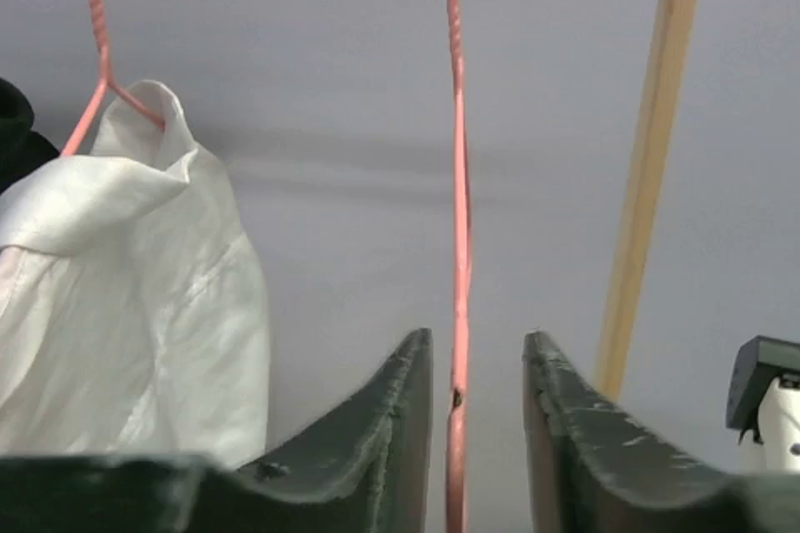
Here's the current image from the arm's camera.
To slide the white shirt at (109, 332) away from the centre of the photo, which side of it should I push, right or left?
Right.
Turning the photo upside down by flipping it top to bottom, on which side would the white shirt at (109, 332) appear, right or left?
Left.
